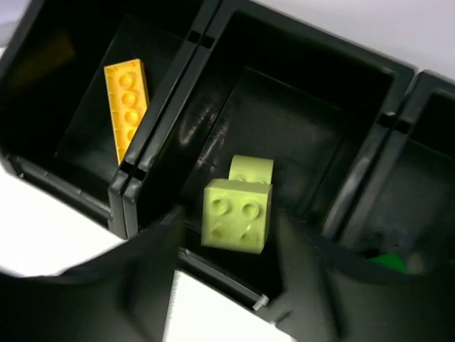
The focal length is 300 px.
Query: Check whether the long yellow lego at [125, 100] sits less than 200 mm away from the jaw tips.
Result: Yep
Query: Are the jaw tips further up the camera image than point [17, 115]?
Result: Nope
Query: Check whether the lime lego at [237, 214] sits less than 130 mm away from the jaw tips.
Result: Yep
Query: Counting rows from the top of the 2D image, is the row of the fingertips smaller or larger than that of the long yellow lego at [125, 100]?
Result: Larger
